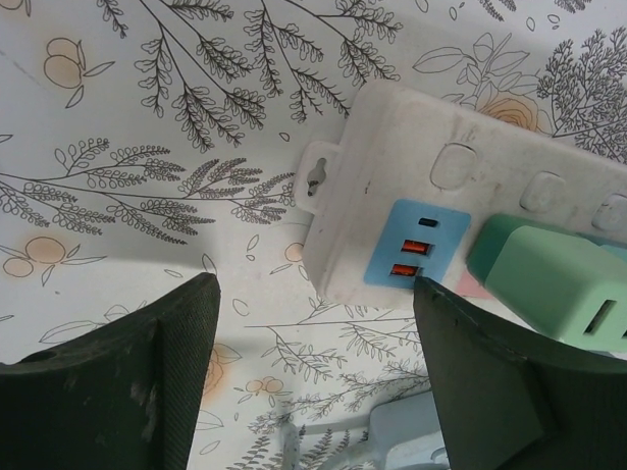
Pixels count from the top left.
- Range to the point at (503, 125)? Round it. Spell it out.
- thirteen centimetres
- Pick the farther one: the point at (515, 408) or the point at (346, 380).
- the point at (346, 380)
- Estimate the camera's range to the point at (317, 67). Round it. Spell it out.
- thirteen centimetres
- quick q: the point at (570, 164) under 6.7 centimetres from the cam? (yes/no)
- no
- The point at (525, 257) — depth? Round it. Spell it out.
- thirteen centimetres
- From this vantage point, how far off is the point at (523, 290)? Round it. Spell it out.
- thirteen centimetres
